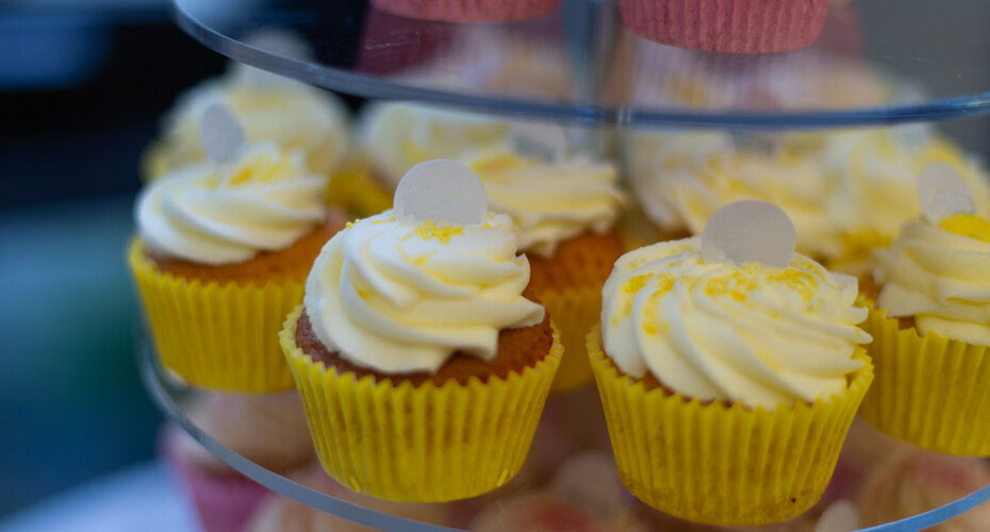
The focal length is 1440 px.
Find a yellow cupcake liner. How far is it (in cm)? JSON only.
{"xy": [722, 448], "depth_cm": 35.2}
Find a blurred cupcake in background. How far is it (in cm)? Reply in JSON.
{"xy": [228, 256], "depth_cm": 41.8}
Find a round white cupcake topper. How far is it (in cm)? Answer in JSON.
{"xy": [749, 234], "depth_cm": 35.8}
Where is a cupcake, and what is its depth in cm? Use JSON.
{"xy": [424, 346], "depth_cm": 35.0}
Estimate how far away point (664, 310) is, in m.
0.352
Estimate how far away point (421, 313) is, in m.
0.351
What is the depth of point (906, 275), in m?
0.389
